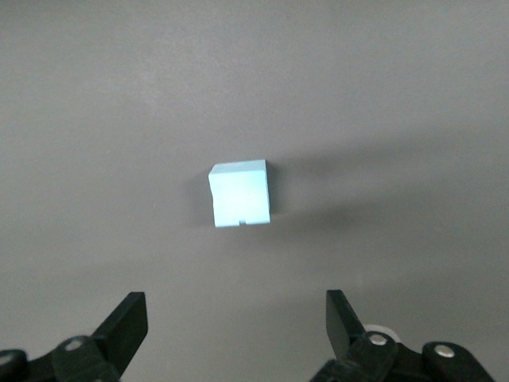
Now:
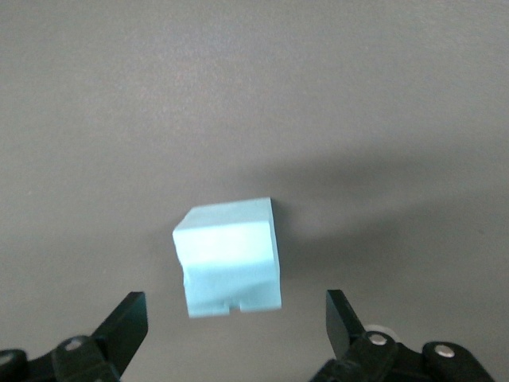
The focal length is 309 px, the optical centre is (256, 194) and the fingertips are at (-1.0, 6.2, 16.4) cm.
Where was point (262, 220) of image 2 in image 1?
[261, 169]
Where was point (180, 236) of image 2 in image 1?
[214, 178]
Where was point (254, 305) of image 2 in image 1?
[254, 220]
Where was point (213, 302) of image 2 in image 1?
[230, 219]
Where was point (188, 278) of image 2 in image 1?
[216, 203]
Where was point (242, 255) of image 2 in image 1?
[248, 190]
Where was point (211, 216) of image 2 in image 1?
[229, 168]
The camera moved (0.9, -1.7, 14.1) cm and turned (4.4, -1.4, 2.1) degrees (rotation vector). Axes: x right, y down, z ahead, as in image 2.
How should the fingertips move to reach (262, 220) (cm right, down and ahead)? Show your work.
Match in image 1: (261, 169)
Lens distortion: small
Corrected for the turn = (261, 169) rotated by (-4.4, 1.4, -2.1) degrees = (268, 192)
Disparity in y = 192 − 220 = -28 px
Pixels from centre = 192 − 194 = -2 px
Depth = (focal length × move down − pixels from centre × move ahead) / disparity = (309 × (-1.7) − (-2) × 14.1) / (-28) = (-525.3 − (-28.2)) / (-28) = -497.1 / (-28) = 17.8 cm
Right of the camera = (x − centre x) × depth / focal length = (262 − 256) × 17.8 / 309 = 0.3 cm
Down from the camera = (y − centre y) × depth / focal length = (220 − 194) × 17.8 / 309 = 1.5 cm
From the fingertips = (right, down, depth) − fingertips = (0.3, 1.5, 17.8) − (-1.0, 6.2, 16.4) = (1.3, -4.7, 1.4) cm
Between the fingers? no
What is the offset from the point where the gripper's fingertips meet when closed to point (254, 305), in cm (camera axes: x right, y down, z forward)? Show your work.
Match in image 1: (254, 220)
Lens distortion: small
Corrected for the turn = (254, 220) rotated by (-4.4, 1.4, -2.1) degrees = (263, 244)
Disparity in y = 244 − 305 = -61 px
Pixels from centre = 244 − 194 = 50 px
Depth = (focal length × move down − pixels from centre × move ahead) / disparity = (309 × (-1.7) − 50 × 14.1) / (-61) = (-525.3 − 705) / (-61) = -1230.3 / (-61) = 20.2 cm
Right of the camera = (x − centre x) × depth / focal length = (254 − 256) × 20.2 / 309 = -0.1 cm
Down from the camera = (y − centre y) × depth / focal length = (305 − 194) × 20.2 / 309 = 7.3 cm
From the fingertips = (right, down, depth) − fingertips = (-0.1, 7.3, 20.2) − (-1.0, 6.2, 16.4) = (0.9, 1.1, 3.8) cm
Between the fingers? no
